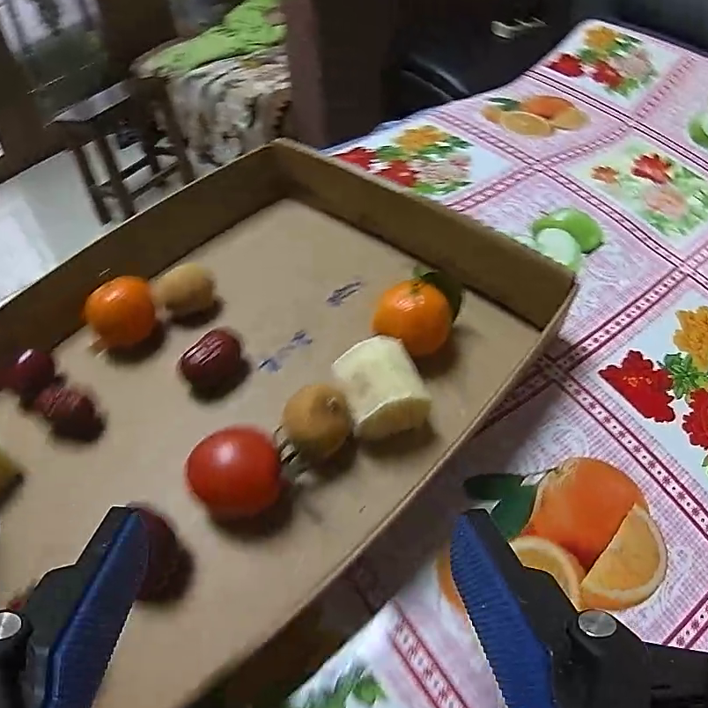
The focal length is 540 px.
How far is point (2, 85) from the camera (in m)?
2.282
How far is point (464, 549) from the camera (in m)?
0.109
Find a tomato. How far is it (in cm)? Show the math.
Location: (234, 469)
Edge pixels: (188, 485), (281, 462)
Apparent size = √((281 − 188)² + (485 − 462)²) = 96 px
Real size ≈ 3.4 cm
Distance = focal length × real size ÷ apparent size = 540 × 3.4 ÷ 96 = 19.1 cm
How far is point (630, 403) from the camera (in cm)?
20.4
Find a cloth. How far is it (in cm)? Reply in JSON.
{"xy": [248, 28], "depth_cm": 196.0}
